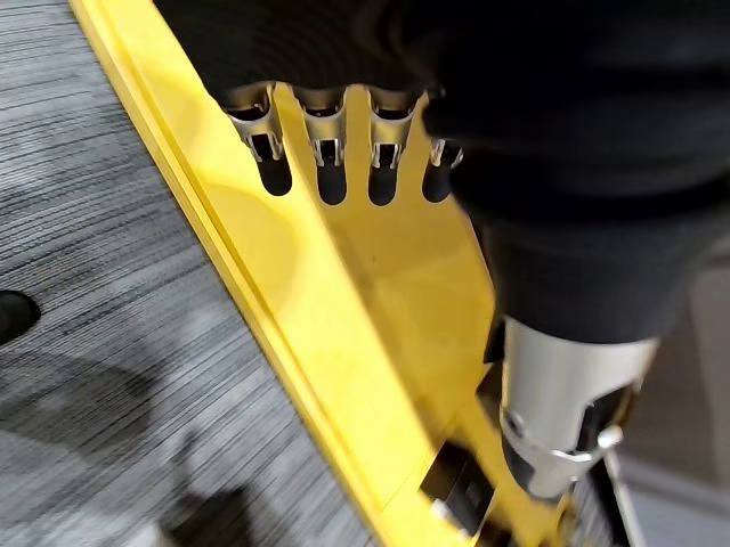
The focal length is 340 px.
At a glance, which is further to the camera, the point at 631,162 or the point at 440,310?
the point at 440,310

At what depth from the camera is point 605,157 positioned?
6.1 centimetres

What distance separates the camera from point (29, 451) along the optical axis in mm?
414

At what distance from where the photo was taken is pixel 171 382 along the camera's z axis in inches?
20.84

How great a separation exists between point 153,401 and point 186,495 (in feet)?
0.50

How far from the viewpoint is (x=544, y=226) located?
7.4cm

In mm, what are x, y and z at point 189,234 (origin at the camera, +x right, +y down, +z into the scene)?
(-303, -79, 557)

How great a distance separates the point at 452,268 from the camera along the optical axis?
1.846 ft

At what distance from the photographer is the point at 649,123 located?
5.5 centimetres

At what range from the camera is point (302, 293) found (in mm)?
403

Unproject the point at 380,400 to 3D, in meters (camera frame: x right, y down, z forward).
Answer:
(0.007, 0.160, 0.463)

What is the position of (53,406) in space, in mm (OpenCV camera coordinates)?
(-421, 162, 441)

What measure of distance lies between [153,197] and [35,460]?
38.0cm

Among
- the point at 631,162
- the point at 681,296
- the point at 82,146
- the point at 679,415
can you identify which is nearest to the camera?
the point at 631,162

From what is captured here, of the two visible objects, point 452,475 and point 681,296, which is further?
point 452,475

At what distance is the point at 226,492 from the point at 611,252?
2.178ft

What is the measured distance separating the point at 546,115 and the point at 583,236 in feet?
0.09

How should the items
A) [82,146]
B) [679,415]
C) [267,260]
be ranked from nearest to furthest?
[267,260], [82,146], [679,415]

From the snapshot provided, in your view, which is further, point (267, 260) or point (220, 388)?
point (220, 388)

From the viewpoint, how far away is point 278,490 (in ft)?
1.97

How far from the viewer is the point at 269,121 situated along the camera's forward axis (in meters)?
0.13

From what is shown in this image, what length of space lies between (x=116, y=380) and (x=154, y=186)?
29.4cm

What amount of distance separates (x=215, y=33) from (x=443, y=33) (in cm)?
4.6
